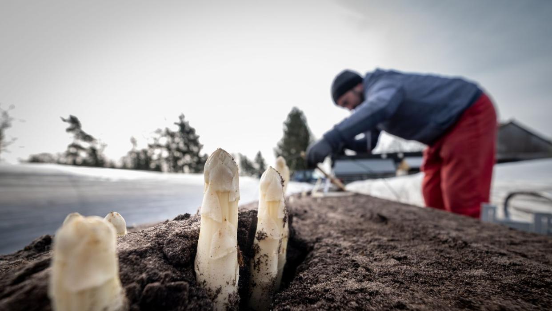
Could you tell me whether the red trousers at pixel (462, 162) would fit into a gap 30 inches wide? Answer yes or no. Yes.
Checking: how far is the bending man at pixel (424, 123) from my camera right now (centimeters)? 129.6 centimeters or so.
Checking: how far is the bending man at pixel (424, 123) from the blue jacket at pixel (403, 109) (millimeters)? Looks like 153 millimeters.
